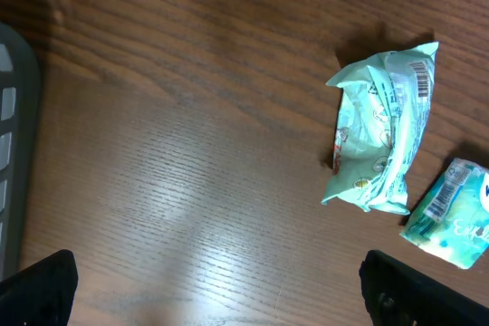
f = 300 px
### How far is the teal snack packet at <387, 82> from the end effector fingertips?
It measures 16.1 centimetres.

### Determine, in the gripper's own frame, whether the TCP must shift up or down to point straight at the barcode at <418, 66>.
In the gripper frame, pointing straight at the barcode at <418, 66> requires the gripper to move up.

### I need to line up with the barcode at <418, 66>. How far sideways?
Probably 13.3 centimetres right.

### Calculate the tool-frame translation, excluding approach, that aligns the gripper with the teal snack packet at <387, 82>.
Move the gripper 10.7 centimetres right and 3.7 centimetres up.

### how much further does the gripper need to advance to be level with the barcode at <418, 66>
Roughly 12.8 centimetres ahead of the tips.

